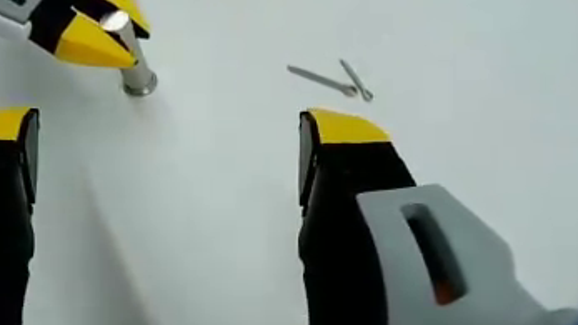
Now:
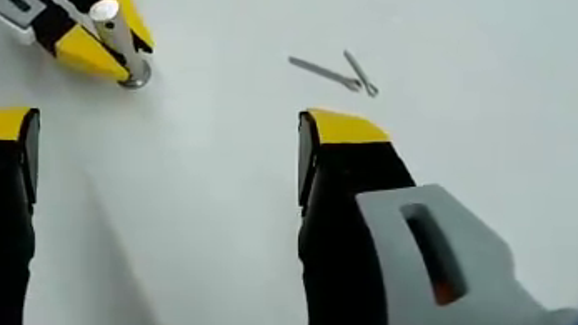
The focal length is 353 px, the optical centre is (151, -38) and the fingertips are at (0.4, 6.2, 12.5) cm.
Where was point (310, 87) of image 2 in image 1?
[307, 94]
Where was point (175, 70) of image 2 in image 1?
[175, 78]
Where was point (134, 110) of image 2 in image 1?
[133, 114]
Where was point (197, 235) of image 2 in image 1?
[199, 239]
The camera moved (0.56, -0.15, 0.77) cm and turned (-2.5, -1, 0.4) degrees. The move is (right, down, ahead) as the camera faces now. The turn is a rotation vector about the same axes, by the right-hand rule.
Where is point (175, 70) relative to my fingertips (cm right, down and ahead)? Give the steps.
Match in image 1: (175, 78)
Lens distortion: small
Without the rotation = (175, 78) rotated by (2.5, 1, -0.4) degrees = (182, 61)
Shift in y = 61 − 70 = -9 px, too small to triangulate
Depth by eye ≈ 23.5 cm
Right of the camera ≈ 1.7 cm
Down from the camera ≈ 7.5 cm
Offset = (right, down, depth) − fingertips = (1.7, 7.5, 23.5) − (0.4, 6.2, 12.5) = (1.3, 1.3, 11.0) cm
Is that point where the fingertips would close? no
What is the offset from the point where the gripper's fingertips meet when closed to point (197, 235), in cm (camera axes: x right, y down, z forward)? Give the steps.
Match in image 1: (199, 239)
Lens distortion: too large to triangulate
Depth by eye ≈ 13.7 cm
Right of the camera ≈ 2.3 cm
Down from the camera ≈ 13.7 cm
Offset = (right, down, depth) − fingertips = (2.3, 13.7, 13.7) − (0.4, 6.2, 12.5) = (1.9, 7.5, 1.2) cm
Is that point where the fingertips would close? no
